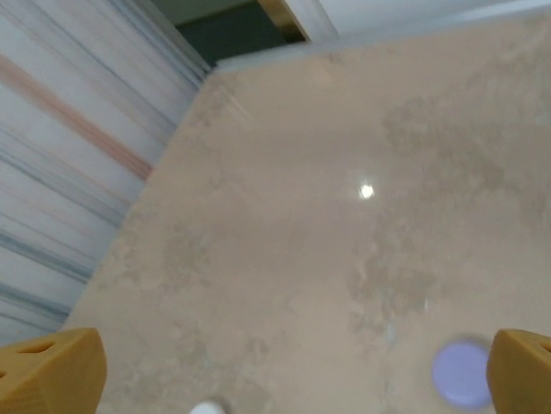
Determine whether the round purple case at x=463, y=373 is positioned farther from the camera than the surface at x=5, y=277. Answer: No.
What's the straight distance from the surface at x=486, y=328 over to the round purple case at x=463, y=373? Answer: Approximately 0.045 m.
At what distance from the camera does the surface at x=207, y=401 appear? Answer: Approximately 0.442 m.
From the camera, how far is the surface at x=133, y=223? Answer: Approximately 0.735 m.
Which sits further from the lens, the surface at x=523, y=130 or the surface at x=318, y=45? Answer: The surface at x=318, y=45.
